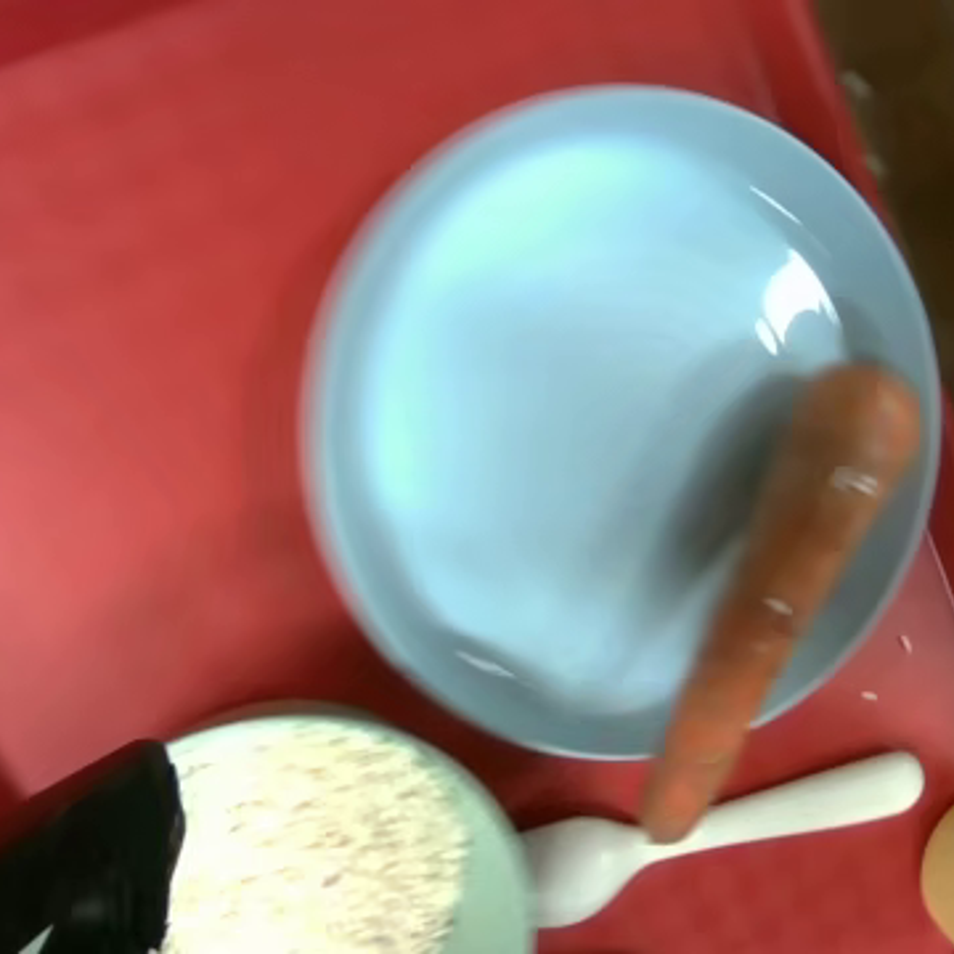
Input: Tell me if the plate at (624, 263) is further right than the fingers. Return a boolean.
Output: true
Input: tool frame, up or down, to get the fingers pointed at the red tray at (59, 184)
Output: up
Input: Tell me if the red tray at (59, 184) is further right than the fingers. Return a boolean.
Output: false
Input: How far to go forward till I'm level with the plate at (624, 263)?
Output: about 18 centimetres
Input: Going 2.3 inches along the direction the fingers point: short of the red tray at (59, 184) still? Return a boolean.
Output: true
